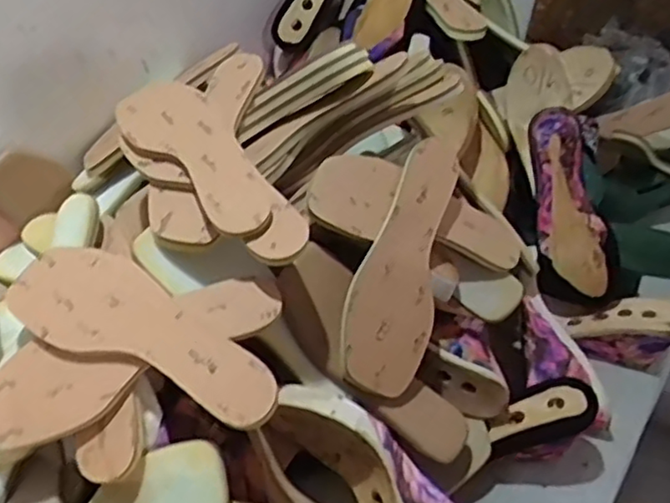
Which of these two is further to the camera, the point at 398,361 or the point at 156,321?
the point at 398,361

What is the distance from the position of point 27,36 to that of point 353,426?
20.19 inches

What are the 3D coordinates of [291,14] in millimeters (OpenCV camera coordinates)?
(-63, -338, 934)

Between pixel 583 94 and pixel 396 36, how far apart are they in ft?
0.851

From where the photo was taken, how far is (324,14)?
0.986m

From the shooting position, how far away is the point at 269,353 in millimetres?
579

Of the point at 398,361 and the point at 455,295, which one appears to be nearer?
the point at 398,361

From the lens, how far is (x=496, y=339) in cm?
83.2

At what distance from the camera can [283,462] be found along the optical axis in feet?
2.012

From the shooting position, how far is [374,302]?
589 mm

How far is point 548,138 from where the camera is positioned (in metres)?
0.743

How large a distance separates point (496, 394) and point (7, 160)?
1.856ft

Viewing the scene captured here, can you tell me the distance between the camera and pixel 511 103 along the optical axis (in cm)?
84.4

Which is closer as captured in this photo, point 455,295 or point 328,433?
point 328,433

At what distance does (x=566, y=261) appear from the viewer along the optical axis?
76.7cm

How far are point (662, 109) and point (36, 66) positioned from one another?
814 mm

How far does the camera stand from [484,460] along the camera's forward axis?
0.638m

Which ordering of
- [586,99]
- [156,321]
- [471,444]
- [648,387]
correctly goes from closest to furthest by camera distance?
[156,321], [471,444], [648,387], [586,99]

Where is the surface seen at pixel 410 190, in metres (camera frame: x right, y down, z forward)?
(0.070, -0.056, 0.604)

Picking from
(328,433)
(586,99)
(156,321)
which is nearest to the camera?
(156,321)

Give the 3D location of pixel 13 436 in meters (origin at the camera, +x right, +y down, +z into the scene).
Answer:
(-0.247, 0.143, 0.505)

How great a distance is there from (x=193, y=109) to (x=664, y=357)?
1.928 ft

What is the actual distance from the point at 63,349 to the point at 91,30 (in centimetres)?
39.2
